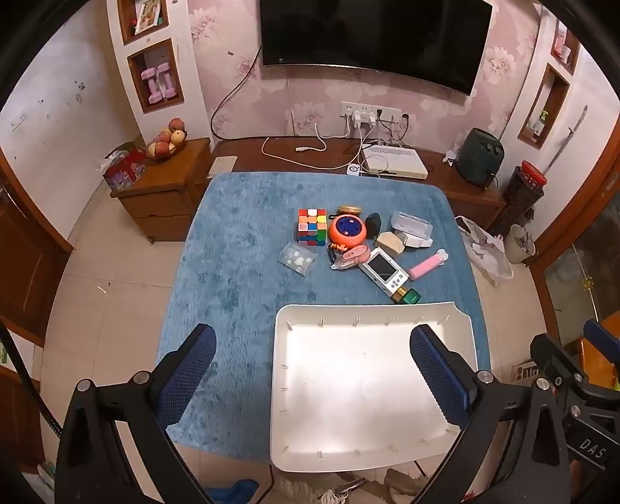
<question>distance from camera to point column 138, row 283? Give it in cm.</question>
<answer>111.9 cm from the camera.</answer>
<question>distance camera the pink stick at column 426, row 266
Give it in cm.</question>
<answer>The camera is 44.4 cm from the pink stick at column 426, row 266.</answer>
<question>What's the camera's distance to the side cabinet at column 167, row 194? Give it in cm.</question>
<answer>The camera is 92.6 cm from the side cabinet at column 167, row 194.</answer>
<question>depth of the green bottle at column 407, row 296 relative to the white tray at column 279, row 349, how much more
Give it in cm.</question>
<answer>7.0 cm behind.</answer>
